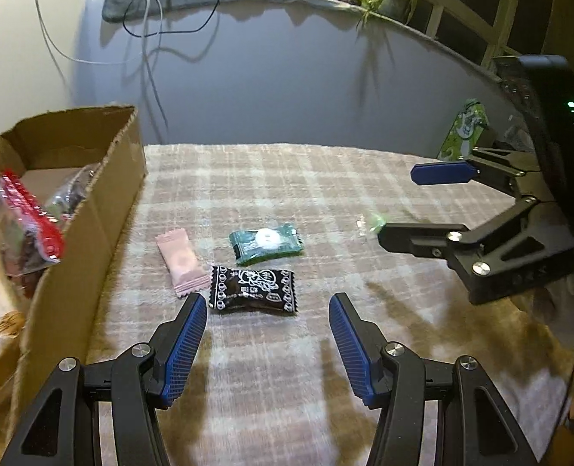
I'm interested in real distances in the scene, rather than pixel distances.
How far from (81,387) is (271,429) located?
0.304ft

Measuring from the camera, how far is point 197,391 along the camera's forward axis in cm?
11.3

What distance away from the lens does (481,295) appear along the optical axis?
0.092 m

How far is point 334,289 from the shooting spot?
0.566ft

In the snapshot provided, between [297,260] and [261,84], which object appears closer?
[297,260]

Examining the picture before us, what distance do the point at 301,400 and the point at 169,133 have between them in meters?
0.676

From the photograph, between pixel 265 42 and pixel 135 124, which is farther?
pixel 265 42

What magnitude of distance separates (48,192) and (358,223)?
0.282m

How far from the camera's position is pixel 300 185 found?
0.772ft

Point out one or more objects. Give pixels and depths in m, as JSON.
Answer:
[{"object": "pink packet", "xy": [182, 262], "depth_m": 0.158}, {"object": "green packet", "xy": [267, 243], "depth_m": 0.179}, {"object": "black packet", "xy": [254, 290], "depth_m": 0.150}, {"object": "cardboard box", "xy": [97, 219], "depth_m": 0.120}, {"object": "green bag", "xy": [465, 129], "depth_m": 0.734}]

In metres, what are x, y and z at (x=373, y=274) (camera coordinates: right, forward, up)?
(0.064, 0.187, -0.030)

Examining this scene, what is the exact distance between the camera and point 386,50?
22.20 inches

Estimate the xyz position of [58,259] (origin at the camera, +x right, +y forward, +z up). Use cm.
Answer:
(-8.7, 7.3, -1.0)

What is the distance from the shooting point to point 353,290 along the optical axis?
0.175 m

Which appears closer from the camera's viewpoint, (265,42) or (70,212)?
(70,212)

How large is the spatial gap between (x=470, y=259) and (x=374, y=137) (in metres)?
0.775

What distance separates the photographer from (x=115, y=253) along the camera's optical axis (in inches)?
6.03

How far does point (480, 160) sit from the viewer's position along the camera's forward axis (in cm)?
16.5
